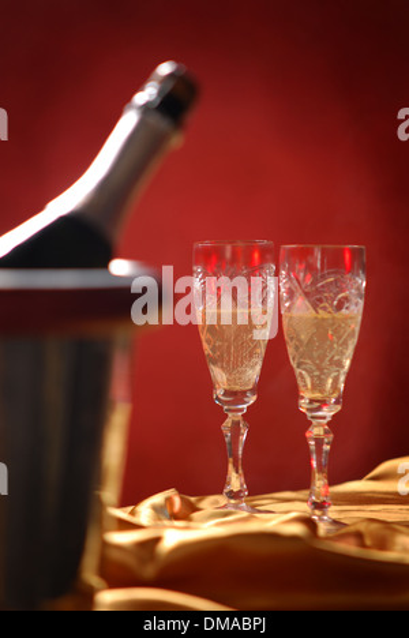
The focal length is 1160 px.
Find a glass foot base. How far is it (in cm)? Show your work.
Position in the image: (244, 509)
Endpoints: (220, 506), (274, 513)
Span in pixels = √((274 − 220)² + (513 − 506)²) = 54 px
Physical span ≈ 4.0 cm
Depth = focal length × physical span ÷ span in pixels = 1160 × 4.0 ÷ 54 = 85.9 cm
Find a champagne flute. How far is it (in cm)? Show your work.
Position in the image: (321, 344)
Endpoints: (321, 526), (323, 246)
Span in pixels = √((323 − 321)² + (526 − 246)²) = 280 px
Physical span ≈ 19.4 cm
Depth = focal length × physical span ÷ span in pixels = 1160 × 19.4 ÷ 280 = 80.4 cm
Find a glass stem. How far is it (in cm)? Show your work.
Position in the image: (319, 469)
Endpoints: (319, 421), (319, 520)
Span in pixels = 520 − 421 = 99 px
Physical span ≈ 6.8 cm
Depth = focal length × physical span ÷ span in pixels = 1160 × 6.8 ÷ 99 = 79.7 cm
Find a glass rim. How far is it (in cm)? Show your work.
Position in the image: (325, 246)
Endpoints: (281, 246), (366, 247)
Span in pixels = √((366 − 281)² + (247 − 246)²) = 85 px
Physical span ≈ 5.9 cm
Depth = focal length × physical span ÷ span in pixels = 1160 × 5.9 ÷ 85 = 80.5 cm
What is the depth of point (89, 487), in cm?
51.9
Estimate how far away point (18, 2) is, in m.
1.111
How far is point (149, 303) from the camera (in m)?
0.510
